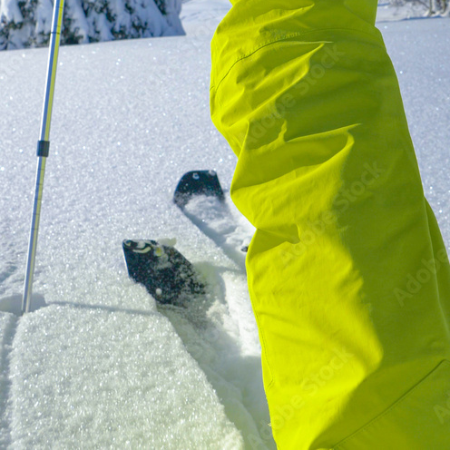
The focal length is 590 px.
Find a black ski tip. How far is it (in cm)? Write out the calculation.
Location: (161, 271)
Opposite edges: (122, 242), (196, 294)
Size in pixels = sqrt((196 - 122)**2 + (294 - 242)**2) = 90 px
Real size ~ 17.4 cm
Depth = focal length * real size / size in pixels = 590 * 17.4 / 90 = 114.1 cm
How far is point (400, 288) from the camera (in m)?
0.60
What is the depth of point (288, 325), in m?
0.63
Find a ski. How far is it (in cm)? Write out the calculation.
Location: (212, 212)
Opposite edges: (184, 174), (243, 268)
Size in pixels = sqrt((243 - 184)**2 + (268 - 174)**2) = 111 px
Real size ~ 27.4 cm
Depth = focal length * real size / size in pixels = 590 * 27.4 / 111 = 145.6 cm
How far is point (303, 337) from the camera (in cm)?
62.0
